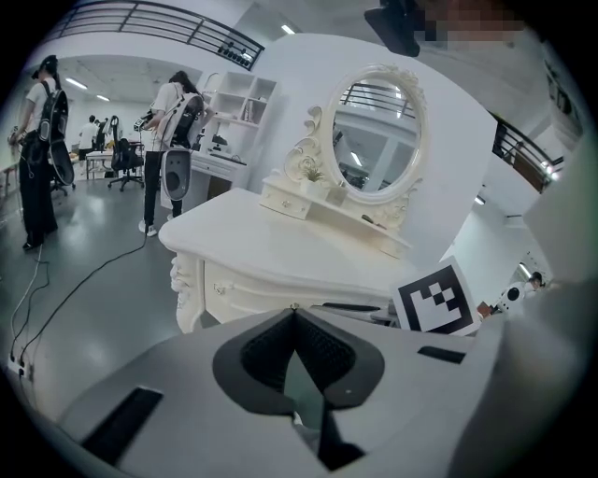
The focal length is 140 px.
Kindly provide the distance between the surface at (202, 311) and the surface at (263, 114). (in mm) Leave out the unit.
=> 2005
distance from camera to the surface at (377, 300) in mm? Leave out the unit.
=> 314
Relative to the camera, is the surface at (218, 167) nearer than the surface at (328, 273)?
=> No.
Which is closer to the camera if you compare the surface at (375, 275) and the surface at (184, 242)?
=> surface at (184, 242)
Work out which of the surface at (202, 311) and the surface at (263, 114) is closer to the camera.
=> surface at (202, 311)
